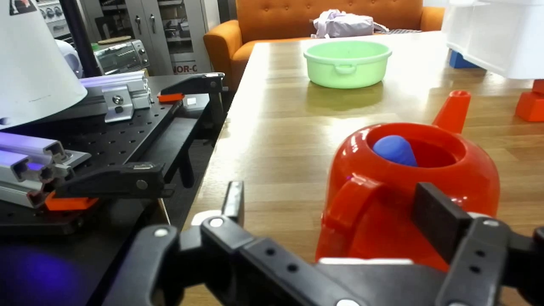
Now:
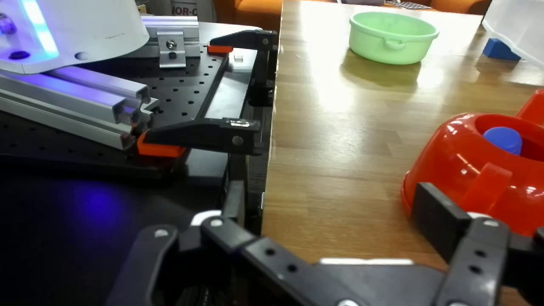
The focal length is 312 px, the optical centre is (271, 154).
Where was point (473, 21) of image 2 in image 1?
[443, 36]
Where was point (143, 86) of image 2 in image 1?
[53, 141]
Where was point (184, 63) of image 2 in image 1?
[129, 116]
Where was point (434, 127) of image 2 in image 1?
hidden
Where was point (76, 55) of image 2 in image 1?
[1, 121]
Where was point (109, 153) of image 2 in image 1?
[19, 213]
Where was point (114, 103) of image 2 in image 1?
[14, 162]
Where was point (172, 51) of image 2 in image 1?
[119, 106]
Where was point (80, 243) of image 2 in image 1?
out of view
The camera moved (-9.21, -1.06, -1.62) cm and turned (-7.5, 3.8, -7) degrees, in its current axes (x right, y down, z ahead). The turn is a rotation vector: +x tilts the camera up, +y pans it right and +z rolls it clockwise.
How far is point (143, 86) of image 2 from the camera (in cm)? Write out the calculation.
Match in image 1: (53, 141)
Lens distortion: small
With the camera's turn undone = (53, 141) rotated by (7.5, -3.8, 7) degrees = (22, 68)
Parallax in x = 22 - 143 = -121 px
Pixels from centre = 22 - 271 = -249 px
Depth = (focal length * move right - pixels from centre * move ahead) / parallax = (312 * (-9.21) - (-249) * (-1.62)) / (-121) = (-2873.52 - 403.38) / (-121) = -3276.9 / (-121) = 27.1 cm
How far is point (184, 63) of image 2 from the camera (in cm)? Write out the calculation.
Match in image 1: (129, 116)
Lens distortion: small
With the camera's turn undone = (129, 116) rotated by (7.5, -3.8, 7) degrees = (107, 52)
Parallax in x = 107 - 184 = -77 px
Pixels from centre = 107 - 271 = -164 px
Depth = (focal length * move right - pixels from centre * move ahead) / parallax = (312 * (-9.21) - (-164) * (-1.62)) / (-77) = (-2873.52 - 265.68) / (-77) = -3139.2 / (-77) = 40.8 cm
